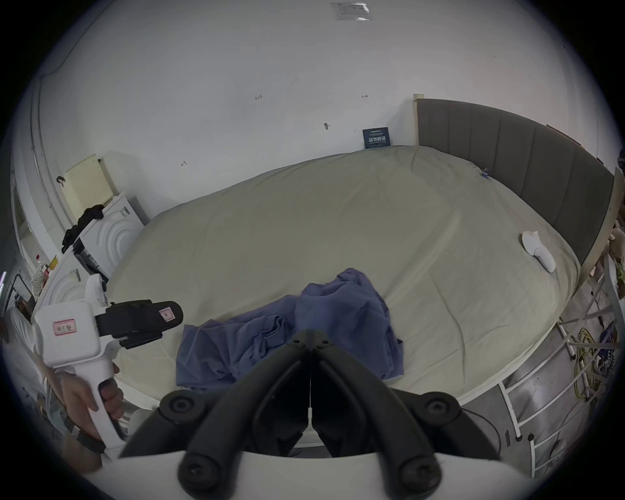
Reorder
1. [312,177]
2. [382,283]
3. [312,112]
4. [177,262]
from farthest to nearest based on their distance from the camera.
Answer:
[312,112] → [312,177] → [177,262] → [382,283]

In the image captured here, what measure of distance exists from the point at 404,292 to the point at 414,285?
0.026 metres

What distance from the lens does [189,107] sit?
74.2 centimetres

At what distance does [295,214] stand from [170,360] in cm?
52.0

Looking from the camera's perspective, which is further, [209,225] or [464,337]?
[209,225]

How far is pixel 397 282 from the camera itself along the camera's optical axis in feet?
1.036

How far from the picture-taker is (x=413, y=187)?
530 mm

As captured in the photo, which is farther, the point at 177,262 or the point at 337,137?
the point at 337,137

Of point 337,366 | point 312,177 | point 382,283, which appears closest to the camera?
point 337,366

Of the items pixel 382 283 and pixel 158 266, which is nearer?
pixel 382 283

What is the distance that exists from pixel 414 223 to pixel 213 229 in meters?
0.665

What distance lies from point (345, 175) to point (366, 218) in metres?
0.324

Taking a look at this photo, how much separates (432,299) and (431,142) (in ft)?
3.208

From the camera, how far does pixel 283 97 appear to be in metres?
0.814

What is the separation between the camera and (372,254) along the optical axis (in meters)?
0.379

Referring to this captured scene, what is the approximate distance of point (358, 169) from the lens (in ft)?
2.430

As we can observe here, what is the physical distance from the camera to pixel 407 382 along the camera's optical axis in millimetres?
194

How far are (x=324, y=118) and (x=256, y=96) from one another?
0.425 meters

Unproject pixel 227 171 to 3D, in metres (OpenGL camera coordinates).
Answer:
(-0.561, 0.520, -1.070)

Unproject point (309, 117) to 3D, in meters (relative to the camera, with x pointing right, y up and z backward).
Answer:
(-0.017, 0.784, -0.907)

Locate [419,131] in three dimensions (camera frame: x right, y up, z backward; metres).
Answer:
(0.658, 0.728, -0.861)

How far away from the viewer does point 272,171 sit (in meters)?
1.009

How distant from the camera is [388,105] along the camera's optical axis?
86.0cm
